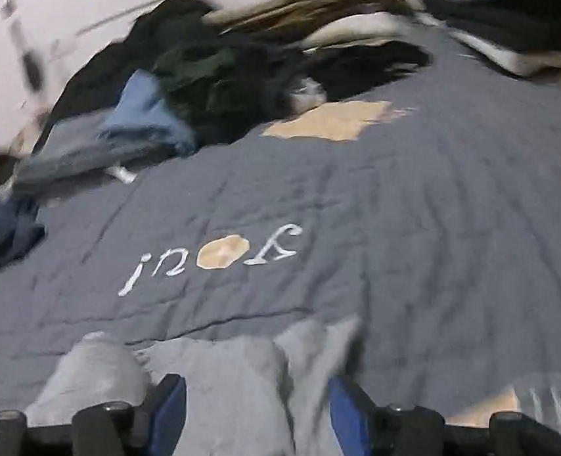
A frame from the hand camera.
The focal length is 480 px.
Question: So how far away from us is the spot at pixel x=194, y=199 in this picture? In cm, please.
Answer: The spot at pixel x=194, y=199 is at a depth of 64 centimeters.

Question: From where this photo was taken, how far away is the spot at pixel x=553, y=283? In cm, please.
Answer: From the lens, the spot at pixel x=553, y=283 is about 32 centimeters away.

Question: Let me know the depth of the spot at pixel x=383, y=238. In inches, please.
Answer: The spot at pixel x=383, y=238 lies at roughly 18 inches from the camera.

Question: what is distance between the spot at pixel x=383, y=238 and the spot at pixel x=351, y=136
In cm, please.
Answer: The actual distance between the spot at pixel x=383, y=238 and the spot at pixel x=351, y=136 is close to 29 centimeters.

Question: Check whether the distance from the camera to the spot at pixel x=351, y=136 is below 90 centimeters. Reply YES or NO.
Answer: YES

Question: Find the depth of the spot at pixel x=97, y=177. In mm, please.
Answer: The estimated depth of the spot at pixel x=97, y=177 from the camera is 826 millimeters.

